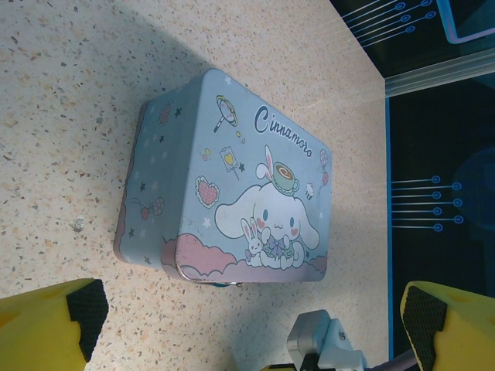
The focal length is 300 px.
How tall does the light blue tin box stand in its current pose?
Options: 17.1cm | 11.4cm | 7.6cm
7.6cm
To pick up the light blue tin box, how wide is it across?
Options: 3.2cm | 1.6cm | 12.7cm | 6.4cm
12.7cm
